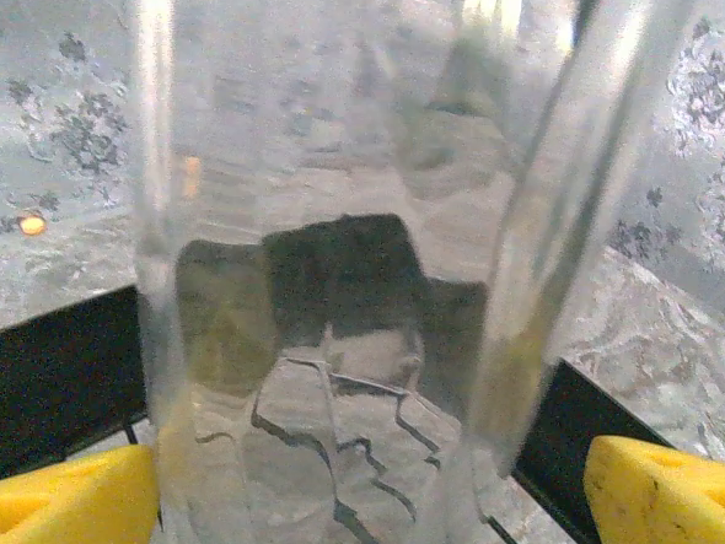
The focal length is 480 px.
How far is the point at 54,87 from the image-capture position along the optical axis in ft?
0.84

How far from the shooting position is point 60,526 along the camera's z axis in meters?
0.06

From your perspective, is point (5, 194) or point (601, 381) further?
point (5, 194)

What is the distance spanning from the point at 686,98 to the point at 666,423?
237mm

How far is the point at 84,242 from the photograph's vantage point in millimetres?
254

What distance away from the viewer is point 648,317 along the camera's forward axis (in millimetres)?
268

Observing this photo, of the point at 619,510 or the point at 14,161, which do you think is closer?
the point at 619,510

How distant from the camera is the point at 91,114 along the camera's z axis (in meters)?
0.27

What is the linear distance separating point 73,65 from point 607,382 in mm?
318

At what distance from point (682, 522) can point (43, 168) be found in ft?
1.05

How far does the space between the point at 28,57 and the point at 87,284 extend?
4.75 inches

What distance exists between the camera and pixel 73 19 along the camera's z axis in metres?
0.24

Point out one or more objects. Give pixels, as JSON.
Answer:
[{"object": "clear glass", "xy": [339, 225]}]

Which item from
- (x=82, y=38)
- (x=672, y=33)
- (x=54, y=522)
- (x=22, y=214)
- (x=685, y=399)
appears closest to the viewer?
(x=54, y=522)

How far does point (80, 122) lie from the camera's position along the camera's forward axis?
272 mm

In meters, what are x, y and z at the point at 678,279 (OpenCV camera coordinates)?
(0.244, 0.006, 0.365)

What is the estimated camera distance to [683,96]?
0.33m

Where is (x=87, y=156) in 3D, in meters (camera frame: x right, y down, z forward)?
(-0.164, -0.069, 0.285)
